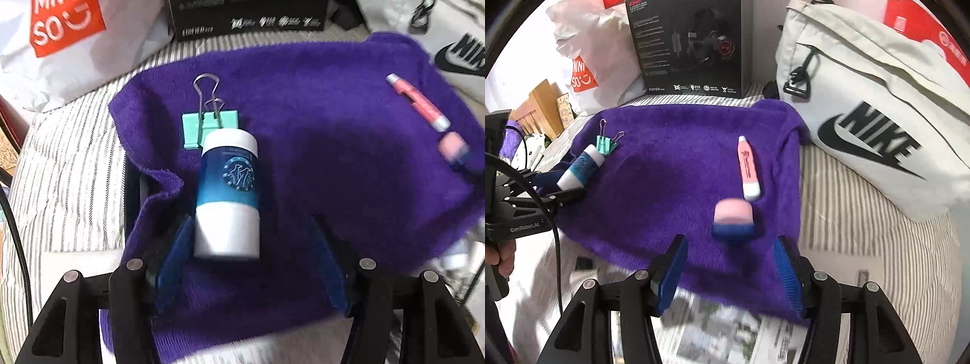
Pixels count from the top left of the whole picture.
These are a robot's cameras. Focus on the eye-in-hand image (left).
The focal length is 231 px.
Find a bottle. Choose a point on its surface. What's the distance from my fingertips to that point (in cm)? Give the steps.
Where the fingertips would meet: at (250, 219), depth ≈ 13.1 cm
Bottle: at (227, 192), depth ≈ 11.9 cm
Forward = object depth - fingertip depth = 11.9 - 13.1 = -1.2 cm
Right of the fingertips ≈ -1.2 cm
Down from the fingertips ≈ -1.8 cm
Total distance = sqrt(forward^2 + right^2 + down^2) = sqrt((-1.2)^2 + (-1.2)^2 + (-1.8)^2) = 2.5 cm
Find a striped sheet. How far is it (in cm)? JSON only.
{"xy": [65, 184], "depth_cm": 16.4}
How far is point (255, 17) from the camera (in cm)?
26.0
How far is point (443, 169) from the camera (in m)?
0.162
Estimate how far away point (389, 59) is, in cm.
21.9
